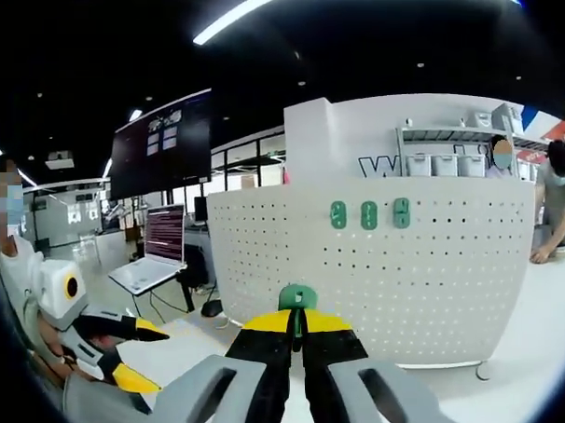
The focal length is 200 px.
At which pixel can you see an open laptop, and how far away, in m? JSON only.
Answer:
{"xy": [157, 259], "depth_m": 0.737}

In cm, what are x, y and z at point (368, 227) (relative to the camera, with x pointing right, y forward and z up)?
(13.3, 28.5, -2.5)

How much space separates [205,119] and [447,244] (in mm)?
729

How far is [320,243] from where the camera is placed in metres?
0.334

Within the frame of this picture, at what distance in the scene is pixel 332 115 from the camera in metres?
2.694

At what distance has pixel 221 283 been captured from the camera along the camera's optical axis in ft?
1.660

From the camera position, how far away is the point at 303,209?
34.5cm

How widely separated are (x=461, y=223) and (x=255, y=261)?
1.315ft

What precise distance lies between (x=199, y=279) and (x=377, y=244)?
9.115ft

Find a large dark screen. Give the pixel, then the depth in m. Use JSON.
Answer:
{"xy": [161, 143], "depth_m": 0.619}

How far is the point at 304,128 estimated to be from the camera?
9.222ft

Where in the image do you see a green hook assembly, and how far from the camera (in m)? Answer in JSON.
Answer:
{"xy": [297, 297], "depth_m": 0.120}

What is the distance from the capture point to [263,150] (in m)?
4.176

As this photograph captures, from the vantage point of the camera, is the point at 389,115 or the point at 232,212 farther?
the point at 389,115

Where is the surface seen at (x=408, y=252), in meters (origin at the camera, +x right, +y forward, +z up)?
(0.192, 0.252, -0.061)

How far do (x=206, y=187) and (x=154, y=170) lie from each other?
4995 millimetres

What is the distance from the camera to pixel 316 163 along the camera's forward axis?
9.066 feet

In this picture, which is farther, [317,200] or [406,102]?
[406,102]

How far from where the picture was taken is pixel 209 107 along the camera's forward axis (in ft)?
1.933

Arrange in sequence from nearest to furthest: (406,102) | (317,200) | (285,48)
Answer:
(317,200)
(285,48)
(406,102)

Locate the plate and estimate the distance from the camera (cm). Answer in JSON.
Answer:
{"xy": [385, 278], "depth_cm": 27.5}
